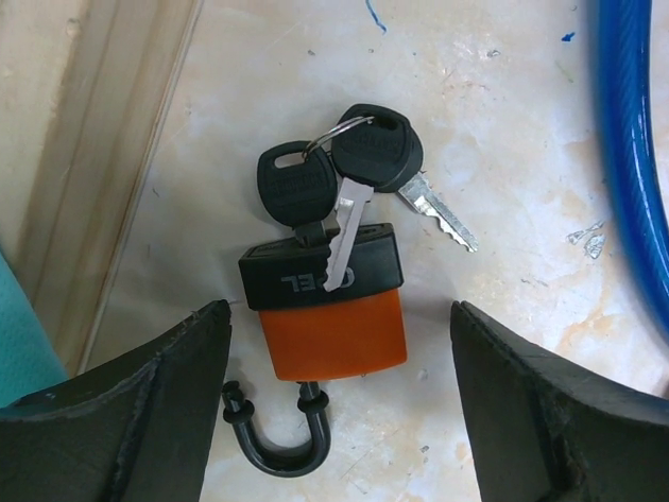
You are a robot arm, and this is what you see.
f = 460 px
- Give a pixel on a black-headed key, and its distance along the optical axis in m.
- (295, 190), 0.13 metres
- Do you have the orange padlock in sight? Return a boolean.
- true
